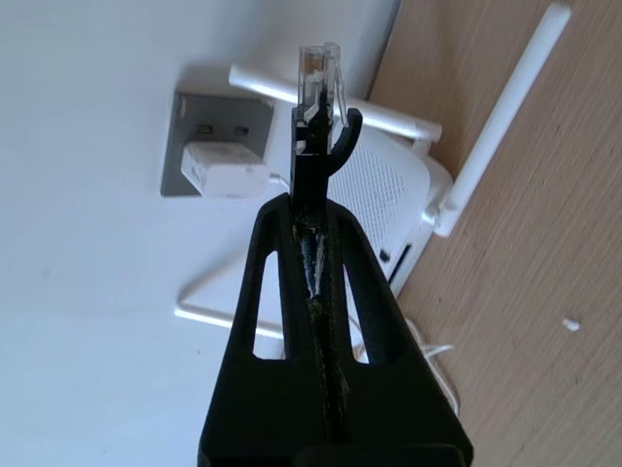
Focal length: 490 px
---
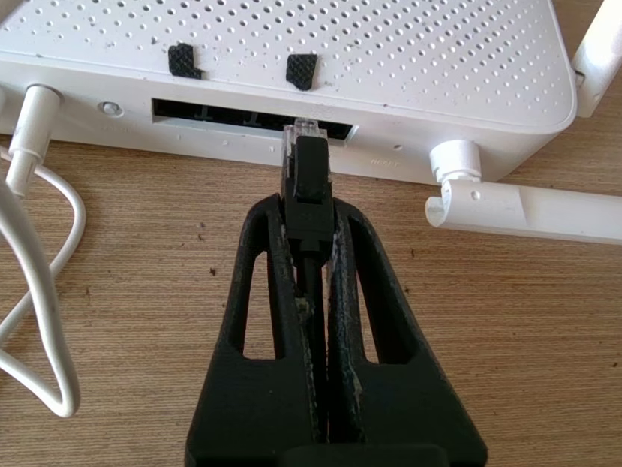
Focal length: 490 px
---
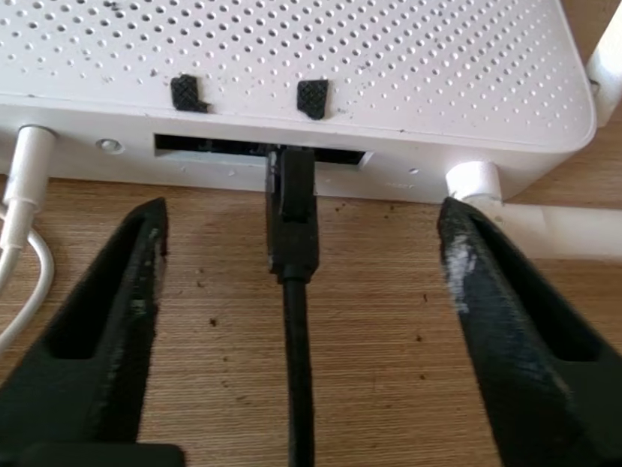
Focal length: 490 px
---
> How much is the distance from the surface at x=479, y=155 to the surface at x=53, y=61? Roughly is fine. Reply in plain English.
My estimate is 4 inches.
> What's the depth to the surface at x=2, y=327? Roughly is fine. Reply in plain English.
4 inches or so.
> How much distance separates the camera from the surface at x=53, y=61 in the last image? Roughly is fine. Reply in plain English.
I'd estimate 4 inches.
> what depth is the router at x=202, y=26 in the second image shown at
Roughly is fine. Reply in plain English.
The depth is 5 inches.
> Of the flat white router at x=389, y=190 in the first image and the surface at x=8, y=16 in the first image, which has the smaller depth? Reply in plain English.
The surface at x=8, y=16 in the first image is closer to the camera.
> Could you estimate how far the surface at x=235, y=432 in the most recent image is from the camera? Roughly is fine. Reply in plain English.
Depth: 4 inches.
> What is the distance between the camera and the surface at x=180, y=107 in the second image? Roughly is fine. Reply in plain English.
About 5 inches from the camera.
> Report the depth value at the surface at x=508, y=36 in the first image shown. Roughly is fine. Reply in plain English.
14 inches from the camera.
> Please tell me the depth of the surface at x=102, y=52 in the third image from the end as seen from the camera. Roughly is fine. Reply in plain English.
It's about 12 inches away.
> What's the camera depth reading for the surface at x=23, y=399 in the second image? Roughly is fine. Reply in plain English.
4 inches.
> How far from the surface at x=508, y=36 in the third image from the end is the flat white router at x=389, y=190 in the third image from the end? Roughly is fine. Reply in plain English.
Best guess: 5 inches.
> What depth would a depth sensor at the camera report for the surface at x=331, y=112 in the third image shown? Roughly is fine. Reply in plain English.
4 inches or so.
